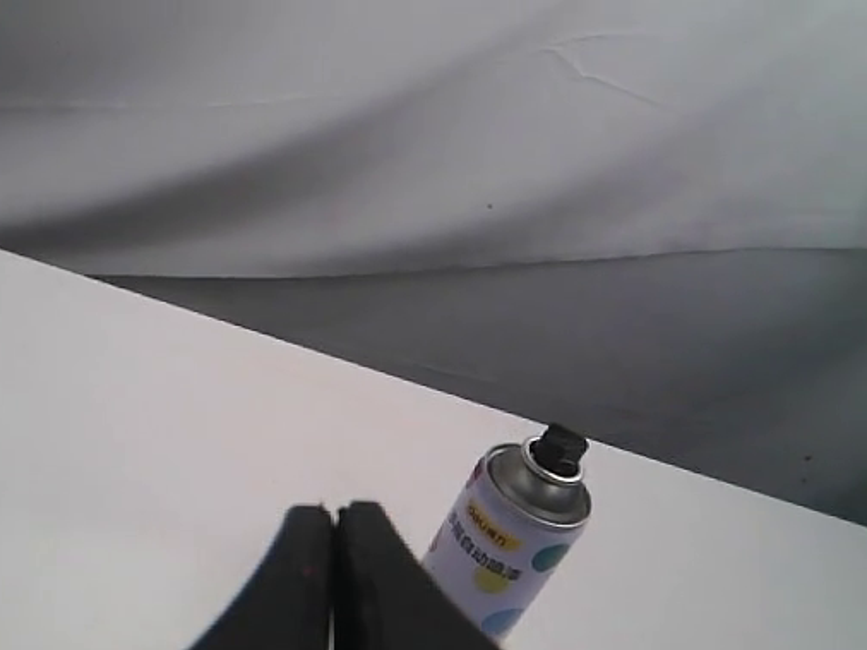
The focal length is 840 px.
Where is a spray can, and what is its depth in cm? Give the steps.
Position in the image: (518, 537)
Opposite edges: (464, 485), (563, 557)
Size in the image = sqrt((563 - 464)^2 + (557 - 485)^2) = 122 px
Physical size ≈ 5.7 cm
Distance = focal length * physical size / size in the image = 840 * 5.7 / 122 = 39.2 cm
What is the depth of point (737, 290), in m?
0.94
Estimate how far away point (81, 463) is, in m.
0.51
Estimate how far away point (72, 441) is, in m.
0.53
